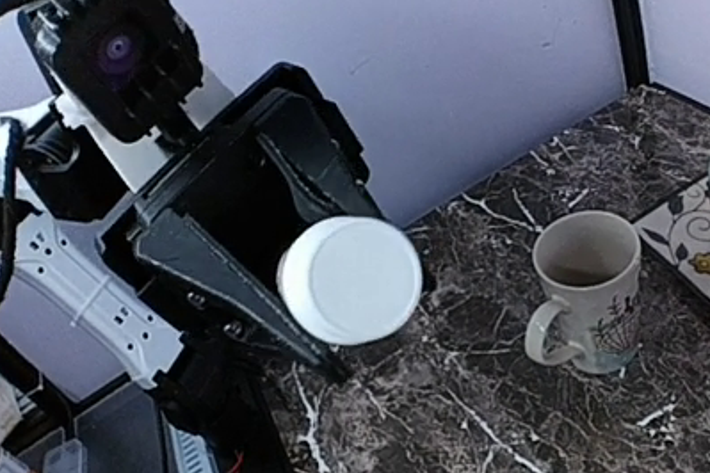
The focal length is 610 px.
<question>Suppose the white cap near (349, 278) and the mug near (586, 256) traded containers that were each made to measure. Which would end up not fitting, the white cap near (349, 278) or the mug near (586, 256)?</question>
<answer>the mug</answer>
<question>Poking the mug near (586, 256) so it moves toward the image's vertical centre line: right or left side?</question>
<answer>right</answer>
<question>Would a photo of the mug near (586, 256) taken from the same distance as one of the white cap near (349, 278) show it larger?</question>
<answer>yes</answer>
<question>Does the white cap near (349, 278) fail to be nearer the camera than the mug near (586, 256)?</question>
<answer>no</answer>
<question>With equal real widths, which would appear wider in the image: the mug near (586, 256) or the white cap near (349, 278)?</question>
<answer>the white cap</answer>
